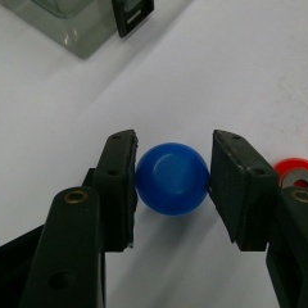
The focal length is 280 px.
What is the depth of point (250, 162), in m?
0.081
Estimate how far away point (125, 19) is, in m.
0.148
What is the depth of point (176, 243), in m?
0.121
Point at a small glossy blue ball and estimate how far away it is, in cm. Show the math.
Position in the image: (171, 177)
Opposite edges: (172, 143), (172, 214)
Apparent size = 214 - 143 = 71 px
True size ~ 2.5 cm
Distance = focal length * true size / apparent size = 280 * 2.5 / 71 = 9.9 cm
